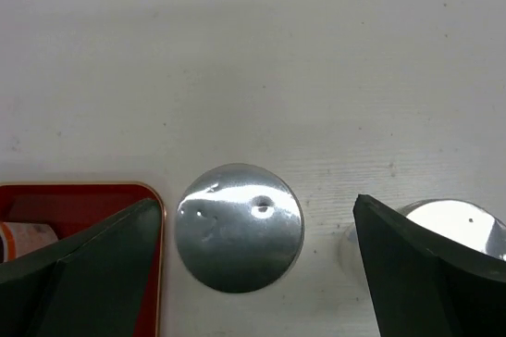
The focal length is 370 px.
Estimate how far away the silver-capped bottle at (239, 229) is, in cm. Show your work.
Real size ≈ 5.6 cm
Opposite edges: (239, 164), (239, 293)
Size in pixels = 293 − 164 = 129 px
Depth = focal length × real size / size in pixels = 370 × 5.6 / 129 = 16.1 cm
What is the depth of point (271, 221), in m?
0.158
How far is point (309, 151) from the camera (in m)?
0.317
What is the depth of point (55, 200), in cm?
31.9
